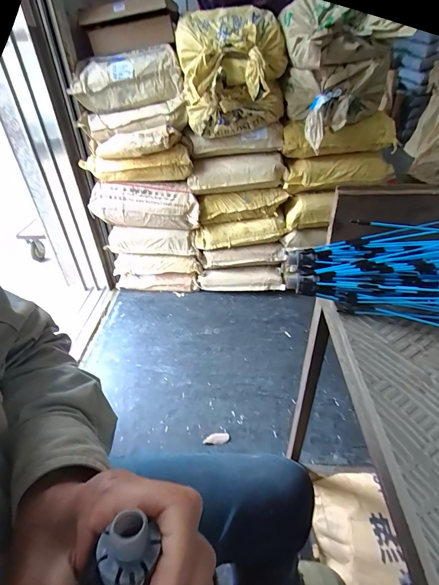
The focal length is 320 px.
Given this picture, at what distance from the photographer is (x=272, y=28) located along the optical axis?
1.079 metres

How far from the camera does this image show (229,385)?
1174mm

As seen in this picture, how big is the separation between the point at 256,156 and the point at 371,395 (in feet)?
3.694

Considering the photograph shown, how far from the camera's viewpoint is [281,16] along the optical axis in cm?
101.4

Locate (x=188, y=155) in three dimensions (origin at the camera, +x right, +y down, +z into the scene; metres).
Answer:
(-0.121, -0.536, 1.236)

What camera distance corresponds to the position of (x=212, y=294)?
1.593 metres

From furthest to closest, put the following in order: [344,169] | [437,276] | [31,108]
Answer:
[344,169] > [31,108] > [437,276]

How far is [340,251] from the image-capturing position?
0.398m

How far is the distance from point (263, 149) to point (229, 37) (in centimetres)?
35.9

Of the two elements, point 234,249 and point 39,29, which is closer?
point 39,29

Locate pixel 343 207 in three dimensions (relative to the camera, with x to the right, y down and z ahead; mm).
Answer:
(170, -118, 436)

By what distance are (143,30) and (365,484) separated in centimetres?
158.1

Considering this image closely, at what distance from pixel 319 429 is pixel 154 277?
97.6 centimetres

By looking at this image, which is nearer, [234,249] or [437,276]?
[437,276]

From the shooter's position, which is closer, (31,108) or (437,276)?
(437,276)

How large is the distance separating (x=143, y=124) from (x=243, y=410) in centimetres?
108.6

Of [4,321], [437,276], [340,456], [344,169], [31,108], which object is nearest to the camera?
[4,321]

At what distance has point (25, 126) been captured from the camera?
3.805 feet

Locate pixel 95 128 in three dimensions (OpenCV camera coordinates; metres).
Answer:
(-0.464, -0.614, 1.188)

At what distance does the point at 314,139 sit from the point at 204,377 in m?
0.956

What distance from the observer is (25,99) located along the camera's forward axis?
110.4 cm

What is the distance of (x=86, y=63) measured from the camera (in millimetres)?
1105

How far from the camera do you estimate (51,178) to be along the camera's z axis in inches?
50.24
